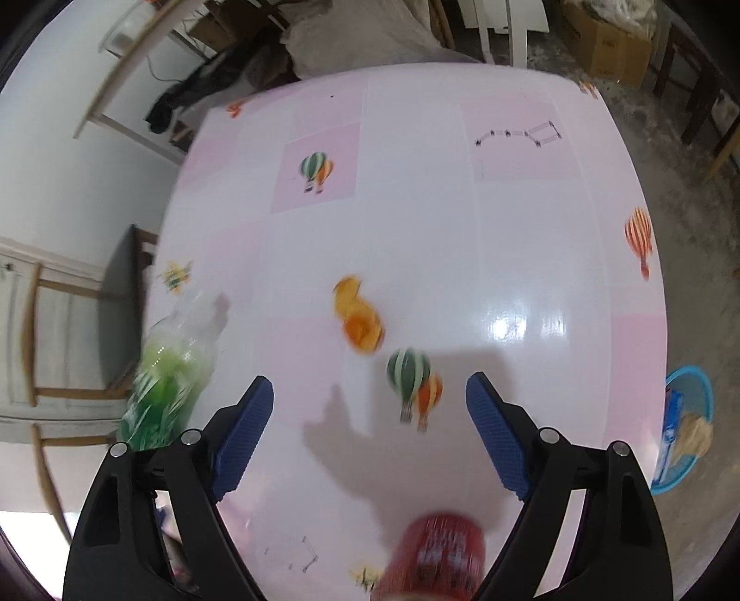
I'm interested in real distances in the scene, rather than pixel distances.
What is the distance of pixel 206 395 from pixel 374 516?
0.203 metres

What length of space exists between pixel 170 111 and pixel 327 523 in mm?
1122

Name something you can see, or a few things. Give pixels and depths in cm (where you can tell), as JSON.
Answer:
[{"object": "red can", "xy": [435, 560]}, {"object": "green bottle", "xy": [167, 389], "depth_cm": 21.4}, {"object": "blue basket", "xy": [685, 430]}, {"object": "table", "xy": [509, 259], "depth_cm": 17.4}, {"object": "wooden chair", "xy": [29, 339]}]

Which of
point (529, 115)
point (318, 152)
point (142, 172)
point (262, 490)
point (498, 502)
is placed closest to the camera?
point (498, 502)

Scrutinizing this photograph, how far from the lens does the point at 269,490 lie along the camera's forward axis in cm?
20.9

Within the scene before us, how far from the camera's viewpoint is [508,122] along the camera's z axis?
187 mm

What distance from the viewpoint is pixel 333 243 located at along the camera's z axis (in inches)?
8.92

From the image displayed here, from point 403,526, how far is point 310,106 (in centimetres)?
43.3

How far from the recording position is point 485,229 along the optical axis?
7.22 inches

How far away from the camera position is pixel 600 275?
5.78 inches

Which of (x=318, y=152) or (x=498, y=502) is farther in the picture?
(x=318, y=152)

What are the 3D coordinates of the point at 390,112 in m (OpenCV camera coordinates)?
(0.024, -0.190, 0.232)

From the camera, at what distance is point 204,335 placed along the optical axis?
10.57 inches

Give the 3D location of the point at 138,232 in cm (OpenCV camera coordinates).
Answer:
(-62.0, -19.9, 56.9)

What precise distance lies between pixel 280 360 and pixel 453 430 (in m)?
0.145

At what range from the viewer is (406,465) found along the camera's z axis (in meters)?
0.175

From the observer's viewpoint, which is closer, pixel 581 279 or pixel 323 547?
pixel 581 279

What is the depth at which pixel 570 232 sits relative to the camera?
0.159 m
